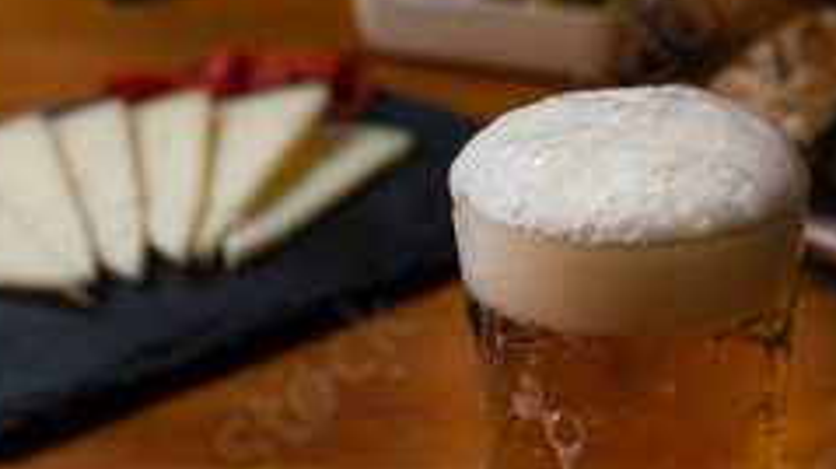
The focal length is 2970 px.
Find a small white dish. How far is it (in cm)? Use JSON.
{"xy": [519, 26], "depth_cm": 98.2}
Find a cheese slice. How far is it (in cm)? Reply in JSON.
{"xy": [316, 183], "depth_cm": 89.7}
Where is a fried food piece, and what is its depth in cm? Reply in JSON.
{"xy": [820, 71], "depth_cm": 83.2}
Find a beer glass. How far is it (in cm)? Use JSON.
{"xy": [627, 372], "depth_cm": 64.2}
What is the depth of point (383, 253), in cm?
86.3
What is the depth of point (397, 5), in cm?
99.2
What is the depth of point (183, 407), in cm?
79.5
